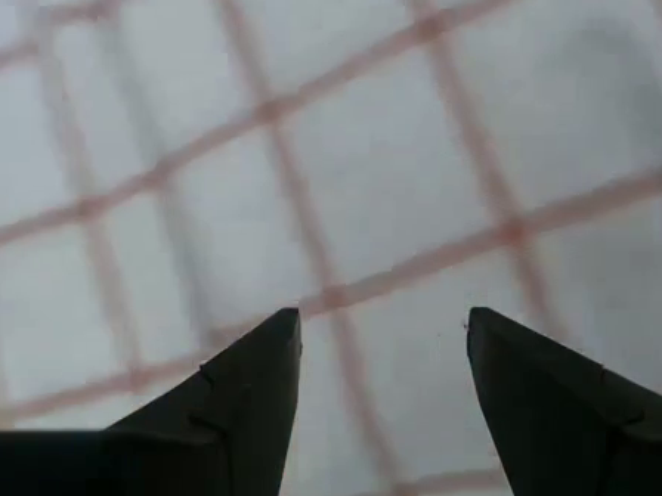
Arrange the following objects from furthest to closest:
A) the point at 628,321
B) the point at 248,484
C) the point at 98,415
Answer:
the point at 98,415
the point at 628,321
the point at 248,484

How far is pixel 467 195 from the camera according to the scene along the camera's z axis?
140 mm

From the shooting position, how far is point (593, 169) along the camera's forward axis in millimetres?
128

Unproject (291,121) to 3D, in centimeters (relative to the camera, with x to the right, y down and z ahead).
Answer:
(-1.3, -4.1, 15.7)

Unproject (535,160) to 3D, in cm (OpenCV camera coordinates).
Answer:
(5.8, -2.5, 13.3)

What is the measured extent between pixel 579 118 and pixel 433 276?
6.0 cm

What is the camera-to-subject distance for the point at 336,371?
0.157 meters

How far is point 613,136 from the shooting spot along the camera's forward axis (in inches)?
4.98

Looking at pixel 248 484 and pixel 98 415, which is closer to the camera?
pixel 248 484

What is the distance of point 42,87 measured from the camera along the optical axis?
0.192m

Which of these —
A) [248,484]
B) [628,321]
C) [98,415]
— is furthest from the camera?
[98,415]

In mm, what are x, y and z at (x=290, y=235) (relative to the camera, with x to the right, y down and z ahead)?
(-13, -4, 160)

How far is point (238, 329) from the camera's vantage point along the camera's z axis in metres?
0.169

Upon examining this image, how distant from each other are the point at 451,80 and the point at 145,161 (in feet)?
0.366

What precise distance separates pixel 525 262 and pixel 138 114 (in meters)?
0.144

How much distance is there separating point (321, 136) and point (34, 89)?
12.5 cm

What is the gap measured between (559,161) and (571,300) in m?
0.039

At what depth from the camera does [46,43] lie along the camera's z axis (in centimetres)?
19.0

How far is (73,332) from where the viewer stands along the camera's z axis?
19.3cm

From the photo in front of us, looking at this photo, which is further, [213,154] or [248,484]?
[213,154]

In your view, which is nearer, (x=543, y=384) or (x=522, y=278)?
(x=543, y=384)

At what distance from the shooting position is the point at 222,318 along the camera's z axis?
170 mm

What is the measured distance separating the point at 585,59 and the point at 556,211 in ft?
0.138
